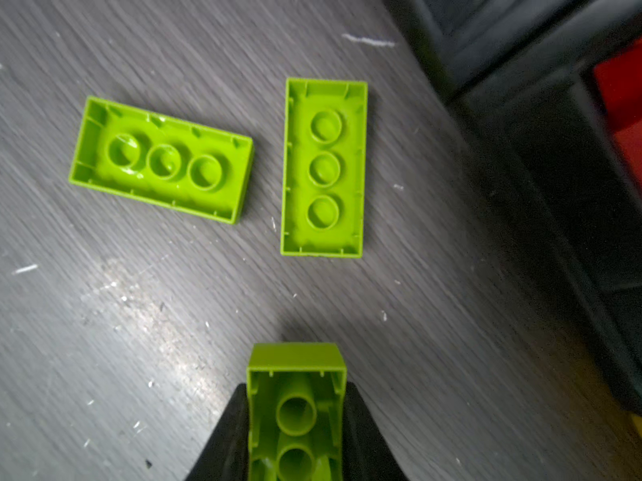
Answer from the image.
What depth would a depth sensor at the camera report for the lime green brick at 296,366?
8.4 centimetres
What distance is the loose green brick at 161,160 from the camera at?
10.3 centimetres
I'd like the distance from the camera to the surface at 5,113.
10.2 centimetres
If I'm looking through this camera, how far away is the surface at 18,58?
10.3 centimetres
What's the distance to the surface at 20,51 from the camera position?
10.3 centimetres
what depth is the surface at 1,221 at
10.2 centimetres
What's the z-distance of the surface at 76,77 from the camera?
10.6 centimetres
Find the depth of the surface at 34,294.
10.3 centimetres
